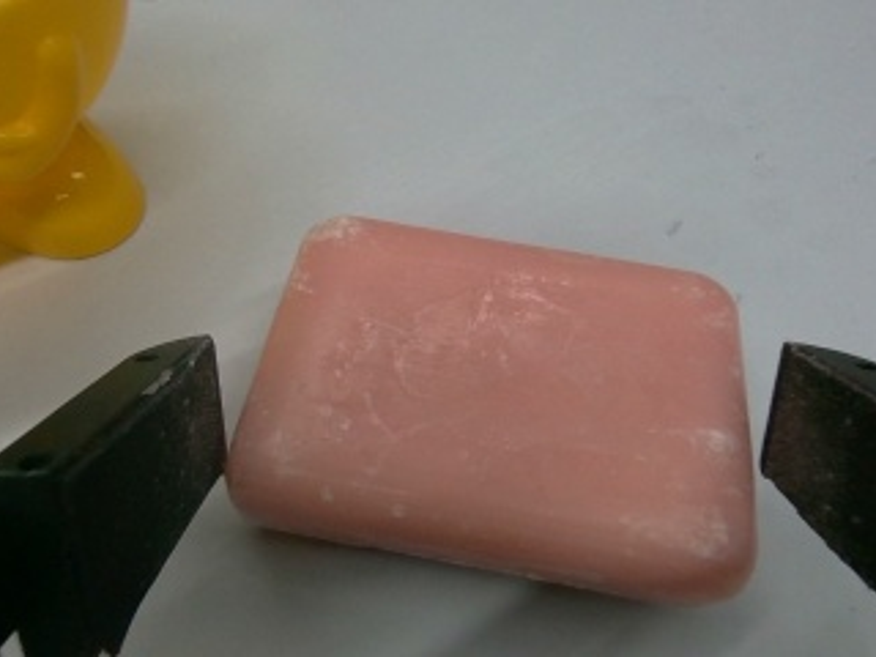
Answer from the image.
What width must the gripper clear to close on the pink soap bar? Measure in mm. 70
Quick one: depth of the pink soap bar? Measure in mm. 87
